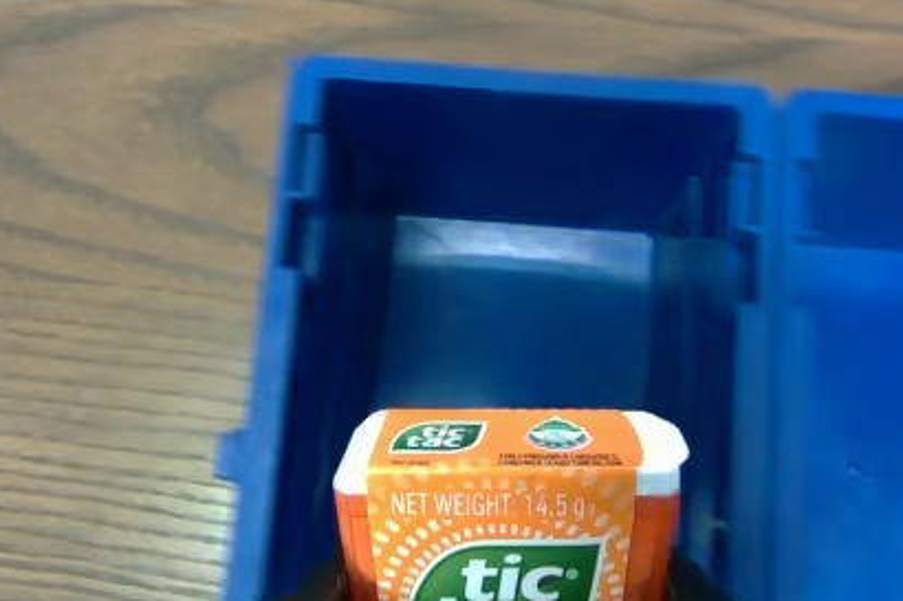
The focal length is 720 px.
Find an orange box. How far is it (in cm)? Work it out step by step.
Pixel: (505, 505)
Edges: (349, 563), (666, 563)
Apparent size = 666 - 349 = 317 px
Actual size: about 3.2 cm
Distance from the camera = focal length * actual size / apparent size = 720 * 3.2 / 317 = 7.3 cm
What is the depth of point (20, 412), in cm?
22.2
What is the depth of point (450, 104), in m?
0.152
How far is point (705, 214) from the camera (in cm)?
15.9
